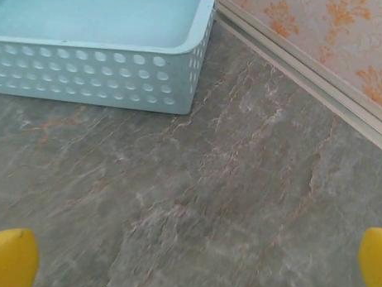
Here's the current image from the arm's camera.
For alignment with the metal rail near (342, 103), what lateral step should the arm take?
Close to 5.1 inches right.
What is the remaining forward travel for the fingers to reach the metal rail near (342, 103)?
Something like 7.7 inches.
